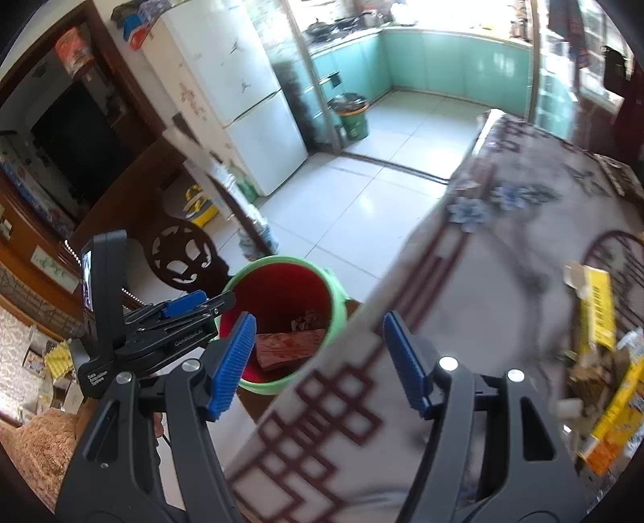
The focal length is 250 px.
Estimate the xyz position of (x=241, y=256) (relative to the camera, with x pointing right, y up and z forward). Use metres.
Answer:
(-0.475, -0.025, 1.440)

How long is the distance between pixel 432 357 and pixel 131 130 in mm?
3001

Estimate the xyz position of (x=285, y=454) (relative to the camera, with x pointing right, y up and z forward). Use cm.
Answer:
(-3.7, -21.8, 20.0)

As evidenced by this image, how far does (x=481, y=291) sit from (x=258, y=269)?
1.235 ft

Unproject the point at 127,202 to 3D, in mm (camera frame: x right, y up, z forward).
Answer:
(-410, 105, 400)

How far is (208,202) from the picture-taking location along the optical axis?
5.460 ft

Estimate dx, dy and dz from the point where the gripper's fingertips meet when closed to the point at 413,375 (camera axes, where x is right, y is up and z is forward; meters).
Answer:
(0.032, -0.007, -0.054)

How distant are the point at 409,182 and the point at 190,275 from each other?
1288mm

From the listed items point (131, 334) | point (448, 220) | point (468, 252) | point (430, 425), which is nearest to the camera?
point (131, 334)

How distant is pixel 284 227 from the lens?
4.830 feet

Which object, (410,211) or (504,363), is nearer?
(504,363)

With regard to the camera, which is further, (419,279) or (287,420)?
(419,279)

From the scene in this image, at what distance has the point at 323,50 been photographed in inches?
55.85

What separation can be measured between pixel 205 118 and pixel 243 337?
1571 mm

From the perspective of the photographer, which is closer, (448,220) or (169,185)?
(448,220)

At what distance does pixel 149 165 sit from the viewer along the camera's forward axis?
15.95 inches

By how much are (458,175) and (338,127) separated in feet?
5.126

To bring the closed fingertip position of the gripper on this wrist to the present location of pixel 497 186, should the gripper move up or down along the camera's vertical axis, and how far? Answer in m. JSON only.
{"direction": "up", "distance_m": 0.142}

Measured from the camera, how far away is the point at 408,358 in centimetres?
8.2

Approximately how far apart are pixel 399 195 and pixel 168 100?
171.8 centimetres

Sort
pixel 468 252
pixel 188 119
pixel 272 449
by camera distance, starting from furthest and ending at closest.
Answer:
pixel 188 119 → pixel 468 252 → pixel 272 449

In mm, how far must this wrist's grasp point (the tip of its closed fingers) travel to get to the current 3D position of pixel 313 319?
424

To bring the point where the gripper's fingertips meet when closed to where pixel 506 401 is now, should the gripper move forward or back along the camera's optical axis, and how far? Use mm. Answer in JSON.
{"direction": "back", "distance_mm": 79}

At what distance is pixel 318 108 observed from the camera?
1.514 m

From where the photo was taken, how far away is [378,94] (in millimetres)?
2153

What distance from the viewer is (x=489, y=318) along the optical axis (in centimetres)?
22.0

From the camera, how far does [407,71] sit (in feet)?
6.463
